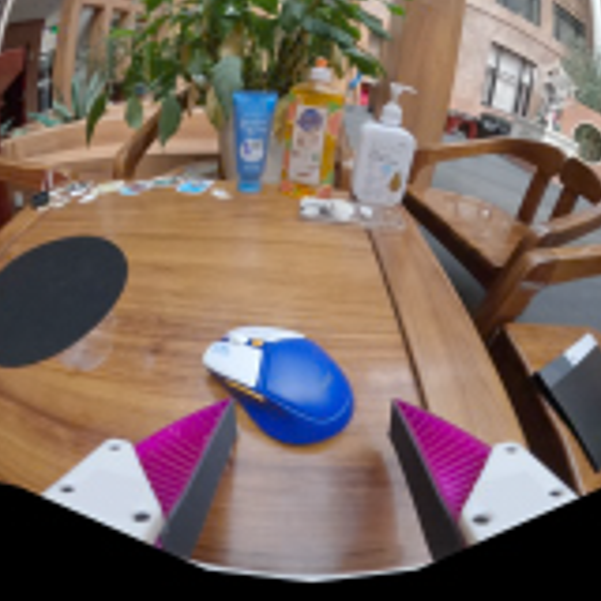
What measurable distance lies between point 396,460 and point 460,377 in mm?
96

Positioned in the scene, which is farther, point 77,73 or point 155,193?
point 77,73

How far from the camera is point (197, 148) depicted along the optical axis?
4.684 feet

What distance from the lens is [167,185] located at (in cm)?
49.6

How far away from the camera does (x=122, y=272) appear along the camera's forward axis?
0.993 feet

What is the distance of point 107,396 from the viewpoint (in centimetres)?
19.7

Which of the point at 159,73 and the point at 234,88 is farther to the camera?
the point at 159,73

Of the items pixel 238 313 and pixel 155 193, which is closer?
pixel 238 313

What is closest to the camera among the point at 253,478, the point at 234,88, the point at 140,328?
the point at 253,478

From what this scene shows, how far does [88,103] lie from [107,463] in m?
3.234

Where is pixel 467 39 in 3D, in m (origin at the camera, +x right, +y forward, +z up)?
(3.366, 4.351, 5.274)

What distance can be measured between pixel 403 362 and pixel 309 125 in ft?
1.135

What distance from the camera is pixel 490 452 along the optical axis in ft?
0.313

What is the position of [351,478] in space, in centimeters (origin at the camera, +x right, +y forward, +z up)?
(3.0, 17.6, -10.8)

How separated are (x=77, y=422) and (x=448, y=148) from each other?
4.298ft

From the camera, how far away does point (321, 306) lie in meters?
0.299

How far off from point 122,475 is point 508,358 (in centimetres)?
63.2

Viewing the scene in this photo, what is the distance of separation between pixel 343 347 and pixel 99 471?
20.8cm

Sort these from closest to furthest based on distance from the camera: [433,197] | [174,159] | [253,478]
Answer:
[253,478] → [433,197] → [174,159]

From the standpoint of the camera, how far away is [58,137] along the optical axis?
1622 mm

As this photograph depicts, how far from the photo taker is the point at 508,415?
0.691 feet

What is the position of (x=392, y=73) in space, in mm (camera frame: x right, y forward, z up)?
(427, 1233, 1068)

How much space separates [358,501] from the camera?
0.165 m
